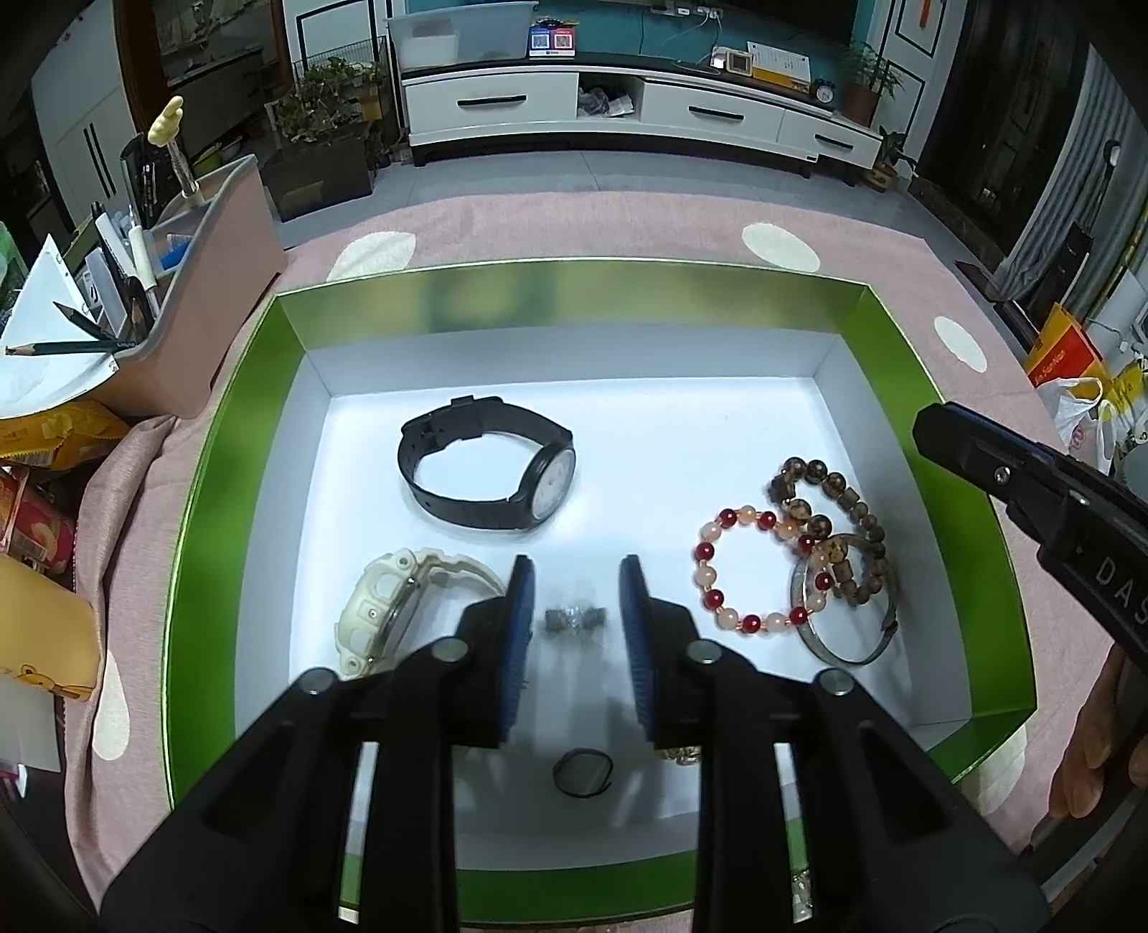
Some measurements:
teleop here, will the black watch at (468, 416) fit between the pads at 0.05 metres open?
no
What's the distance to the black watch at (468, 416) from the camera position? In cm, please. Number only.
18.7
